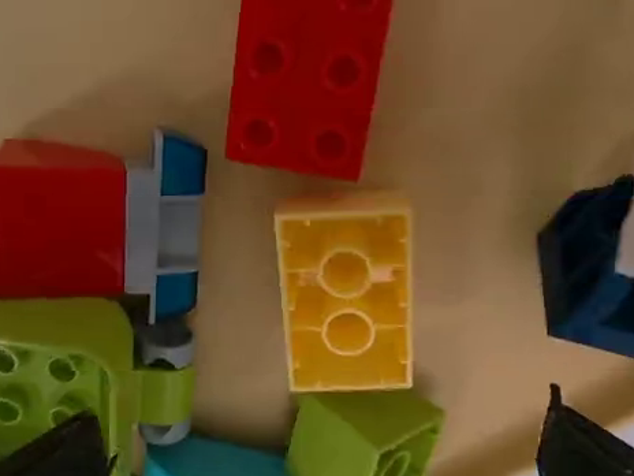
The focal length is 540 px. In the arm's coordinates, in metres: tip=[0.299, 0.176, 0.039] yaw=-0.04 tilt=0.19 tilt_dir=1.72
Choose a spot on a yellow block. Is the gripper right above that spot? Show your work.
Yellow block: pixel (347, 344)
Going straight down, the gripper lands at: (328, 336)
Offset right in the picture ≈ 0.005 m
Offset up in the picture ≈ -0.002 m
Picture right, in the arm's axes = (cos(yaw), sin(yaw)) = (cos(-0.04), sin(-0.04)) = (0.999, -0.040)
Picture up, in the arm's axes = (-sin(yaw), cos(yaw)) = (0.040, 0.999)
Move = offset right · picture right + offset up · picture up = 0.005 · (0.999, -0.040) + (-0.002) · (0.040, 0.999) = (0.005, -0.002) m
Target = tip + move = (0.299, 0.176) + (0.005, -0.002) = (0.304, 0.174) m
Distance to move = √(0.005² + (-0.002)²) = 0.005 m
Lined up (within 0.02 m)? 0.005 < 0.02, so yes
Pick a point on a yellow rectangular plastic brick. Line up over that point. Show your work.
Yellow rectangular plastic brick: pixel (347, 301)
Going straight down, the gripper lands at: (328, 336)
Offset right in the picture ≈ 0.006 m
Offset up in the picture ≈ 0.009 m
Picture right, in the arm's axes = (cos(yaw), sin(yaw)) = (cos(-0.04), sin(-0.04)) = (0.999, -0.040)
Picture up, in the arm's axes = (-sin(yaw), cos(yaw)) = (0.040, 0.999)
Move = offset right · picture right + offset up · picture up = 0.006 · (0.999, -0.040) + 0.009 · (0.040, 0.999) = (0.006, 0.009) m
Target = tip + move = (0.299, 0.176) + (0.006, 0.009) = (0.305, 0.185) m
Distance to move = √(0.006² + 0.009²) = 0.011 m
Lined up before moving (within 0.02 m)? 0.011 < 0.02, so yes
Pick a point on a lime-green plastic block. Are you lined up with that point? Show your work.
Lime-green plastic block: pixel (345, 457)
Going straight down, the gripper lands at: (328, 336)
Offset right in the picture ≈ 0.004 m
Offset up in the picture ≈ -0.035 m
Picture right, in the arm's axes = (cos(yaw), sin(yaw)) = (cos(-0.04), sin(-0.04)) = (0.999, -0.040)
Picture up, in the arm's axes = (-sin(yaw), cos(yaw)) = (0.040, 0.999)
Move = offset right · picture right + offset up · picture up = 0.004 · (0.999, -0.040) + (-0.035) · (0.040, 0.999) = (0.003, -0.035) m
Target = tip + move = (0.299, 0.176) + (0.003, -0.035) = (0.302, 0.141) m
Distance to move = √(0.003² + (-0.035)²) = 0.035 m
Lined up (within 0.02 m)? 0.035 ≥ 0.02, so no
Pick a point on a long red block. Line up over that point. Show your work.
Long red block: pixel (312, 62)
Going straight down, the gripper lands at: (328, 336)
Offset right in the picture ≈ -0.003 m
Offset up in the picture ≈ 0.066 m
Picture right, in the arm's axes = (cos(yaw), sin(yaw)) = (cos(-0.04), sin(-0.04)) = (0.999, -0.040)
Picture up, in the arm's axes = (-sin(yaw), cos(yaw)) = (0.040, 0.999)
Move = offset right · picture right + offset up · picture up = -0.003 · (0.999, -0.040) + 0.066 · (0.040, 0.999) = (0.000, 0.066) m
Target = tip + move = (0.299, 0.176) + (0.000, 0.066) = (0.299, 0.242) m
Distance to move = √(0.000² + 0.066²) = 0.066 m
Lined up before moving (within 0.02 m)? 0.066 ≥ 0.02, so no
